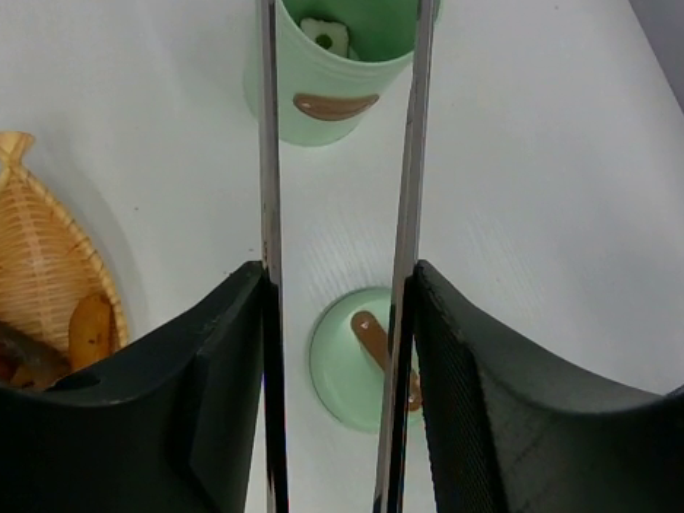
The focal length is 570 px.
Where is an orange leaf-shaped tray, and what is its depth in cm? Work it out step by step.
Pixel: (28, 263)
Opposite edges: (10, 132), (35, 337)
Size in the image = sqrt((35 - 10)**2 + (337 - 132)**2) = 207 px
True size ~ 13.8 cm
Depth = focal length * true size / size in the image = 570 * 13.8 / 207 = 38.0 cm
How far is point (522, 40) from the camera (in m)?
0.54
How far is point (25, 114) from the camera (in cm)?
41.5
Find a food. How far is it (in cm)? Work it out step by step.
Pixel: (89, 324)
Opposite edges: (69, 332), (110, 332)
Size in the image = 110 - 69 = 41 px
True size ~ 2.8 cm
Depth = focal length * true size / size in the image = 570 * 2.8 / 41 = 38.9 cm
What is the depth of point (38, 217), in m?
0.38
